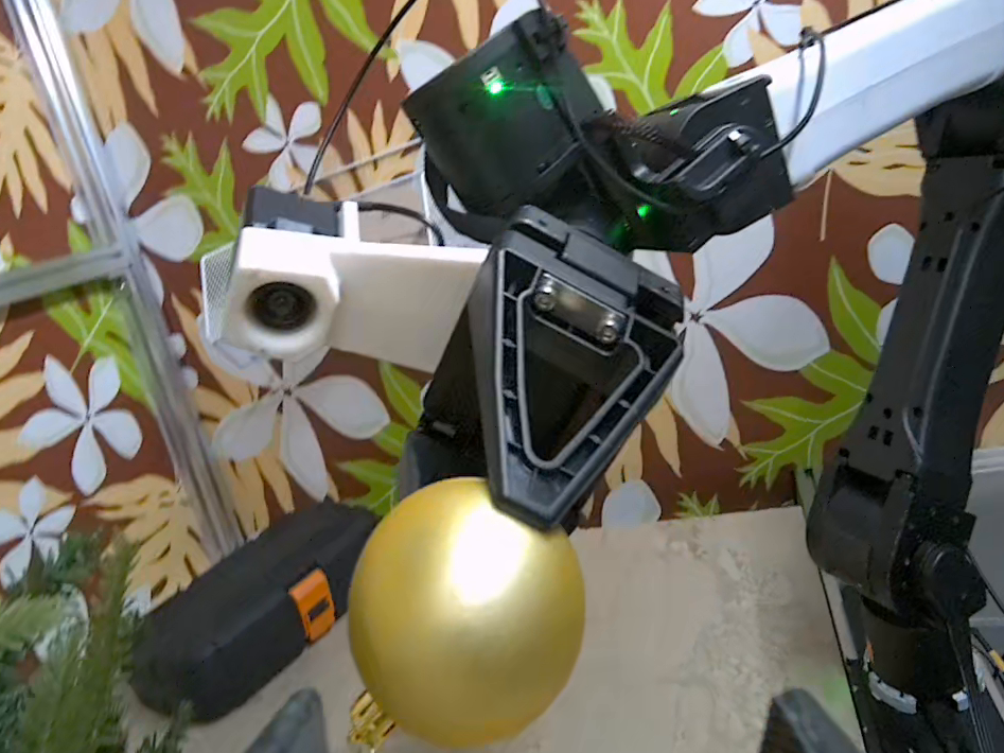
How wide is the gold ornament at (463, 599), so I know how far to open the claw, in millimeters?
Around 55mm
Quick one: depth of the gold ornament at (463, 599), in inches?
Around 6.2in
